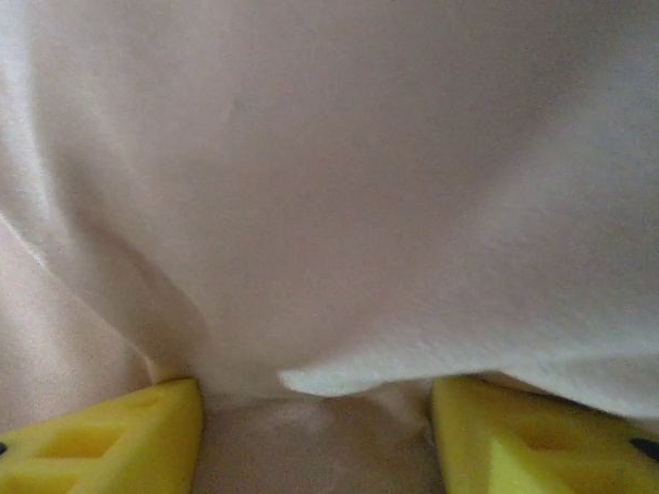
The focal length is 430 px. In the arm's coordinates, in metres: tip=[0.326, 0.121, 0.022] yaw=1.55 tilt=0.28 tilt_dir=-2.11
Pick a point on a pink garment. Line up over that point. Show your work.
Pink garment: pixel (292, 191)
Where the gripper would land: (316, 397)
Error right in the picture ≈ -0.005 m
Error up in the picture ≈ 0.045 m
Picture right, in the arm's axes = (cos(yaw), sin(yaw)) = (cos(1.55), sin(1.55)) = (0.021, 1.000)
Picture up, in the arm's axes = (-sin(yaw), cos(yaw)) = (-1.000, 0.021)
Move = error right × picture right + error up × picture up = -0.005 × (0.021, 1.000) + 0.045 × (-1.000, 0.021) = (-0.045, -0.004) m
Target = tip + move = (0.326, 0.121) + (-0.045, -0.004) = (0.281, 0.117) m
Length of the move = √((-0.045)² + (-0.004)²) = 0.045 m
Lined up already (within 0.02 m)? 0.045 ≥ 0.02, so no
